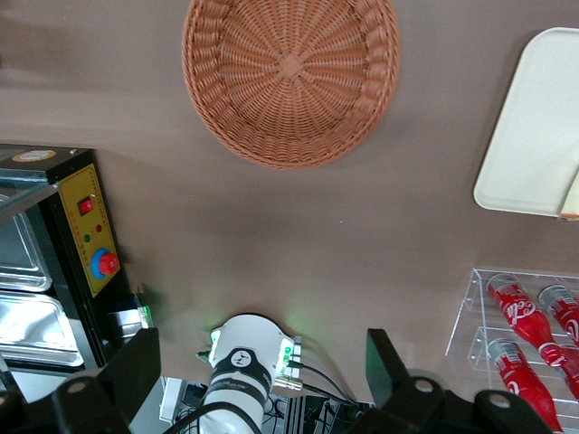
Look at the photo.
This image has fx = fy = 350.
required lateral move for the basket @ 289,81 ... right
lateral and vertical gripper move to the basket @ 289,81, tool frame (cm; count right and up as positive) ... [1.1, 19.8]
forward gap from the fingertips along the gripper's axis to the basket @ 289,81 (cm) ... 39.4
